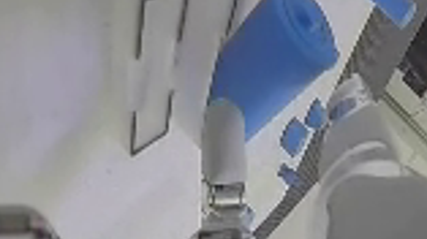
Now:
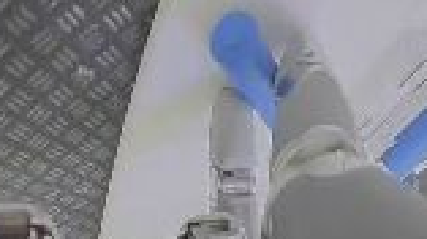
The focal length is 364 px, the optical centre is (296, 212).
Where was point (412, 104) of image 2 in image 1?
[193, 57]
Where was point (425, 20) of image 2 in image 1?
out of view
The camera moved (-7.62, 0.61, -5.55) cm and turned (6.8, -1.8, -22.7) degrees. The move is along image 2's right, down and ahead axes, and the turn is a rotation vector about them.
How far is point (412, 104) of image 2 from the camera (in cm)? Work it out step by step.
In image 1: (193, 57)
Lens distortion: too large to triangulate
Depth by eye ≈ 18.2 cm
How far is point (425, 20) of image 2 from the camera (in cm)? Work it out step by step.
In image 1: out of view, so can't triangulate
Depth by eye ≈ 14.8 cm
